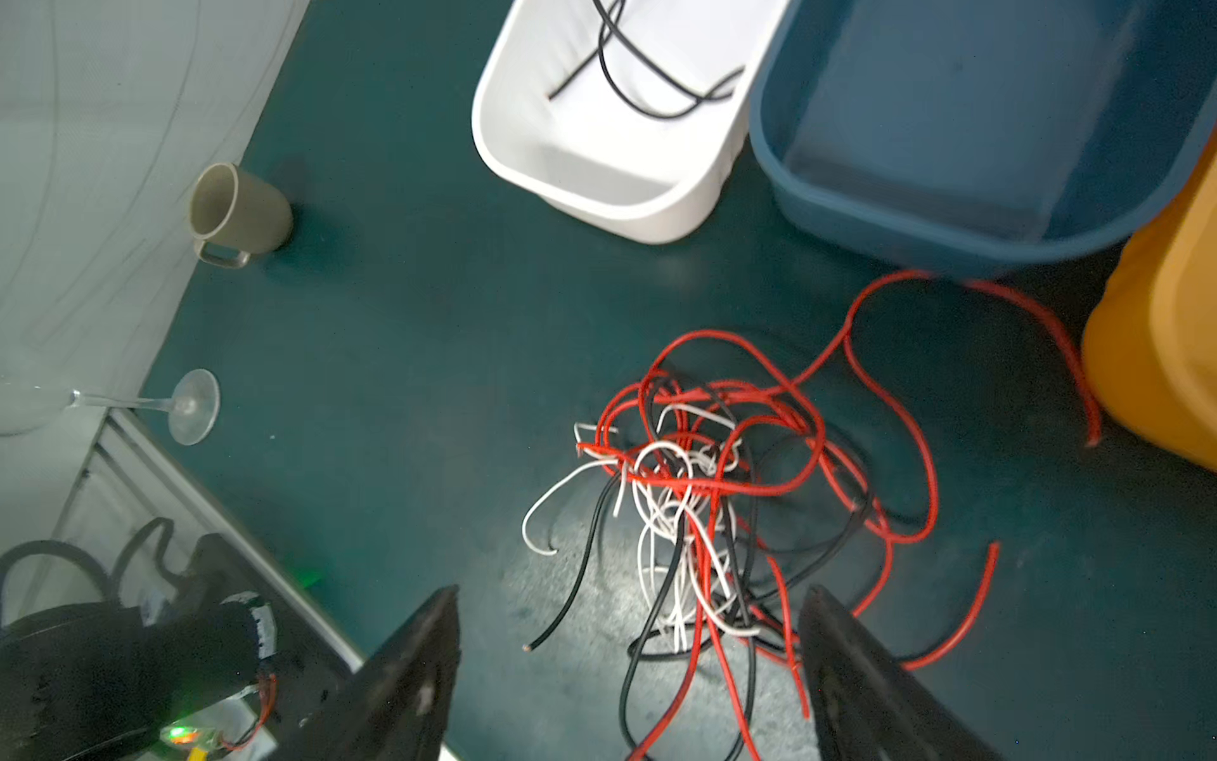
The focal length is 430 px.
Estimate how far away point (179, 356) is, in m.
0.437
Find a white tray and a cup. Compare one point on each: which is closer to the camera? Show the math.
White tray: at (631, 172), depth ≈ 29.8 cm
Cup: at (238, 215), depth ≈ 35.8 cm
Depths: 29.8 < 35.8
Closer to the camera: white tray
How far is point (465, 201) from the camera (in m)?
0.344
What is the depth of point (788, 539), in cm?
23.5
